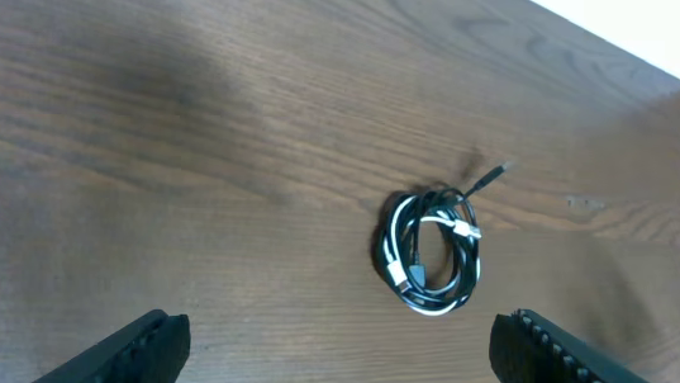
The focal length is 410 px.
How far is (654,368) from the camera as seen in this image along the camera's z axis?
502 mm

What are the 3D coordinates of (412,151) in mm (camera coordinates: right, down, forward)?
(69, -38, 395)

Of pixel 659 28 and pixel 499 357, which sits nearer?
pixel 499 357

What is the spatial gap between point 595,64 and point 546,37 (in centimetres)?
12.4

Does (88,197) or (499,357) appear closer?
(499,357)

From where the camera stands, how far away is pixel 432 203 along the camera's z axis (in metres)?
0.37

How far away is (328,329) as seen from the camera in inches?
12.09

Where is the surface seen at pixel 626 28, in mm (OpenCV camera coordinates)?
(468, -266, 659)

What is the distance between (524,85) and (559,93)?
7.6cm

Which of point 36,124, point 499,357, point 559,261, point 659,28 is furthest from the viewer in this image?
point 659,28

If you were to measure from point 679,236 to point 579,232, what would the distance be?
0.27 meters

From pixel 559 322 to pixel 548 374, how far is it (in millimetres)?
421

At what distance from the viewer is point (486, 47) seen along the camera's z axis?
502 millimetres

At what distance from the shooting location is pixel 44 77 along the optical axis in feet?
0.84

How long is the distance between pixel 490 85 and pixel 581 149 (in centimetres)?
17.6

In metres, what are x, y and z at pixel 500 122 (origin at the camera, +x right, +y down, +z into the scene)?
(0.187, -0.080, 0.475)

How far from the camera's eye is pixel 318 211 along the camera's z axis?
328mm

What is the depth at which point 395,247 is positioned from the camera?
33.2cm

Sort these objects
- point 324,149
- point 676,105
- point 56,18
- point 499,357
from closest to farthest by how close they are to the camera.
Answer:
point 499,357, point 56,18, point 324,149, point 676,105

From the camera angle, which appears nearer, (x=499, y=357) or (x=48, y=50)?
(x=499, y=357)

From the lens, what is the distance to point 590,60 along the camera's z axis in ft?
2.09

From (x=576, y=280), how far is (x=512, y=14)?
35.6cm

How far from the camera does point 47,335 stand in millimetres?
226
